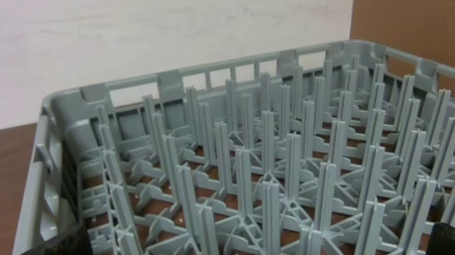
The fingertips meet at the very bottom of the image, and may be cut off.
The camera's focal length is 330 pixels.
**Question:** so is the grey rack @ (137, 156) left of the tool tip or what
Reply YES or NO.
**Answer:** YES.

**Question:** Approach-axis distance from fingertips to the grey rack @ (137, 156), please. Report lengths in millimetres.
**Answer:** Approximately 296 mm.

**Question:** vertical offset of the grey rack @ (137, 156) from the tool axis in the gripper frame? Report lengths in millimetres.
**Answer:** Down: 130 mm.

